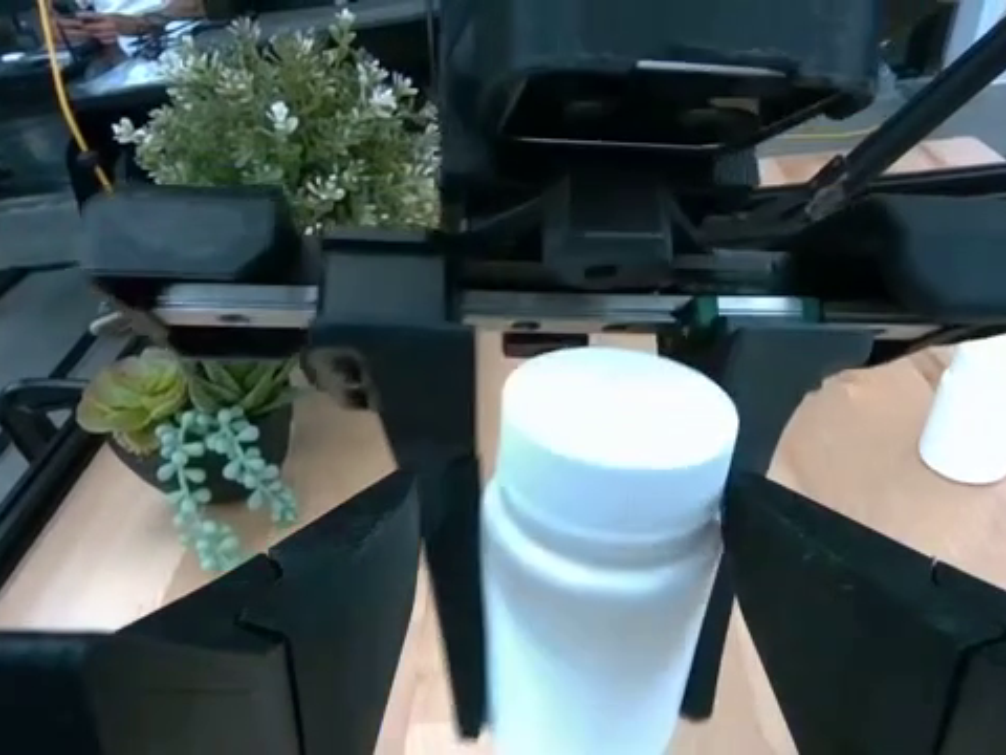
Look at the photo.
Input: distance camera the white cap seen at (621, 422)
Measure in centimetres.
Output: about 10.1 cm
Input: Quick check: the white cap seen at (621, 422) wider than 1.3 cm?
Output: yes
